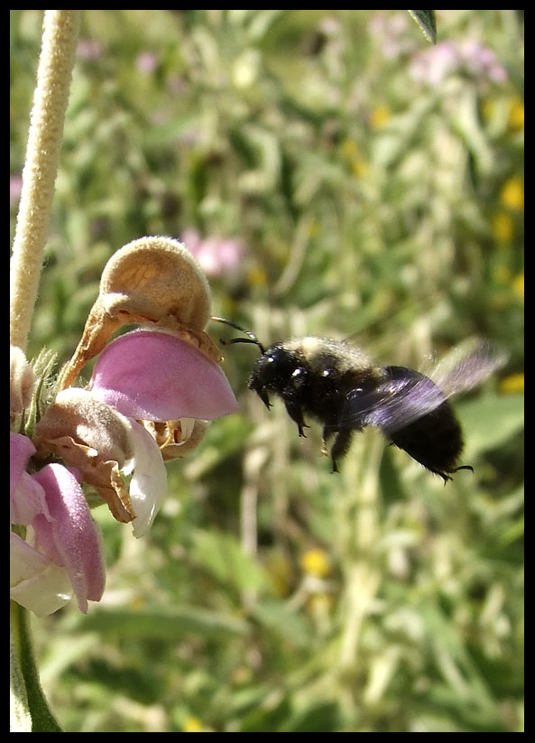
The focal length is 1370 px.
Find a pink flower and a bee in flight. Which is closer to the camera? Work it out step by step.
Pink flower: pixel (163, 399), depth ≈ 12.8 cm
Bee in flight: pixel (366, 396), depth ≈ 15.9 cm
Depths: 12.8 < 15.9
Closer: pink flower
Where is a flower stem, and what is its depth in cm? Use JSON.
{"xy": [40, 164], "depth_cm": 12.6}
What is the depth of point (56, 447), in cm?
12.4
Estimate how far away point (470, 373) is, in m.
0.161
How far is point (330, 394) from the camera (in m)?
0.162
